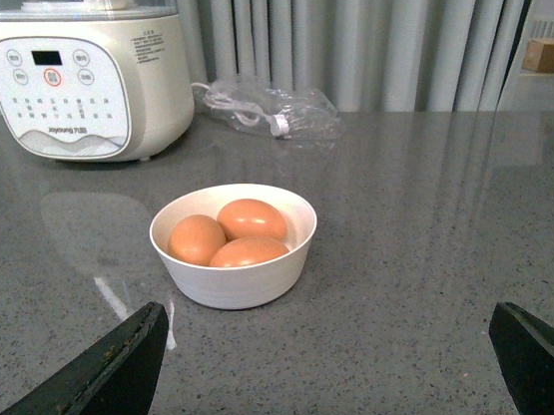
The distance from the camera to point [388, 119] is 26.0 inches.
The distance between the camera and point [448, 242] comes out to 13.2 inches.
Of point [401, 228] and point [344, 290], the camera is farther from point [401, 228].
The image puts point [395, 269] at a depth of 12.0 inches.
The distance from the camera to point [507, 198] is 16.0 inches.
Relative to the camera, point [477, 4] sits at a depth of 24.9 inches.
